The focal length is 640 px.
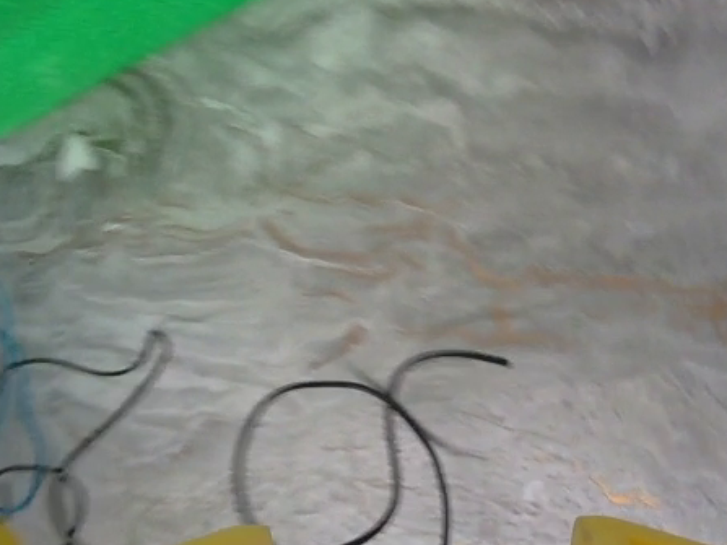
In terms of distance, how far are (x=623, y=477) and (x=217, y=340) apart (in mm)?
138

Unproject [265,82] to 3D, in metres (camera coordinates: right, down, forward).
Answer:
(-0.031, -0.061, 0.211)

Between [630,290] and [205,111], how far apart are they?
15.4cm

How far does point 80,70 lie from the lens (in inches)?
9.07

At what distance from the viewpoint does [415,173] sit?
178mm

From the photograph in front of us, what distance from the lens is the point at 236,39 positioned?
0.718 ft

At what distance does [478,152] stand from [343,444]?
94 mm

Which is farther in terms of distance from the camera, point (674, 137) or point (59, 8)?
point (59, 8)

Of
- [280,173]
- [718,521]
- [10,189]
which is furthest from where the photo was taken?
[10,189]

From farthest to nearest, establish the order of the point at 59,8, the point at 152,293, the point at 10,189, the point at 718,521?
1. the point at 10,189
2. the point at 152,293
3. the point at 59,8
4. the point at 718,521

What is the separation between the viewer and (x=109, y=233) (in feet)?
0.84

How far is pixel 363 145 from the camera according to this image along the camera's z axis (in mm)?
189

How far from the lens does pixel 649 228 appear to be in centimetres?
14.3

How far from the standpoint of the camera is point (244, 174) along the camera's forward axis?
215mm

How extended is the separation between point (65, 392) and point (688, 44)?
10.05 inches

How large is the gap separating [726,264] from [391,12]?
11.4cm

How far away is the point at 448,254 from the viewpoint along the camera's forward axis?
0.564 ft

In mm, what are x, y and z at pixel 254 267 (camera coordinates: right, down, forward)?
(-35, -1, 212)

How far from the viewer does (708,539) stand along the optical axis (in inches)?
5.22

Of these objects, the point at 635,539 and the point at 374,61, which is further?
the point at 374,61

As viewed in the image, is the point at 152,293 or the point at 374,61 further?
the point at 152,293

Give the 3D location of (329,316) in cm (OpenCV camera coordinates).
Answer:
(-1.0, 1.3, 19.4)

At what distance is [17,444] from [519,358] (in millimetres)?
239
